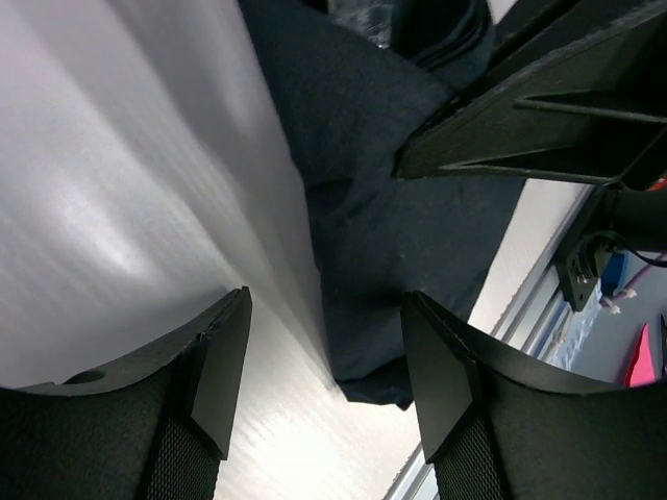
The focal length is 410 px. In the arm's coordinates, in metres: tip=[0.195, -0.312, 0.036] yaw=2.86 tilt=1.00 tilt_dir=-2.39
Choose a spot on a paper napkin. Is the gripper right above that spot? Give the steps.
Paper napkin: pixel (385, 220)
Going straight down, the gripper lands at: (288, 293)
Gap right in the image ≈ 0.006 m
Gap up in the image ≈ 0.030 m
Image right, in the arm's axes = (cos(yaw), sin(yaw)) = (cos(2.86), sin(2.86)) = (-0.961, 0.278)
Image up, in the arm's axes = (-sin(yaw), cos(yaw)) = (-0.278, -0.961)
Move = gap right × image right + gap up × image up = 0.006 × (-0.961, 0.278) + 0.030 × (-0.278, -0.961) = (-0.014, -0.027) m
Goal = tip + move = (0.195, -0.312) + (-0.014, -0.027) = (0.181, -0.339) m
Length of the move = √((-0.014)² + (-0.027)²) = 0.030 m
Lined up (within 0.02 m)? 0.030 ≥ 0.02, so no
